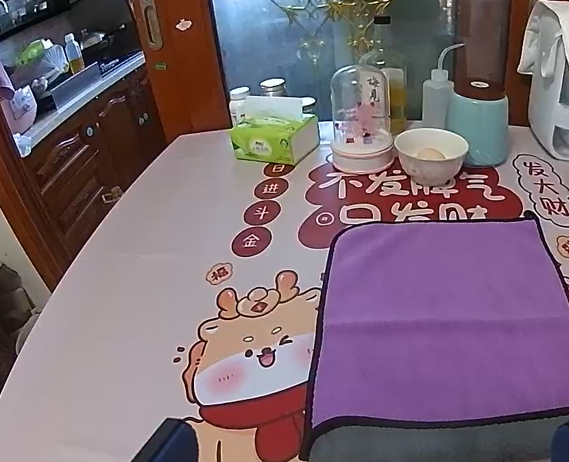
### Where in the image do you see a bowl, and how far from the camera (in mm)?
431,155, 625 millimetres

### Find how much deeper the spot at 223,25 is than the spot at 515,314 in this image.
432 millimetres.

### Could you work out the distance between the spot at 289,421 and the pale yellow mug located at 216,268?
Not in frame.

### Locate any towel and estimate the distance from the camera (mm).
441,313, 422 millimetres

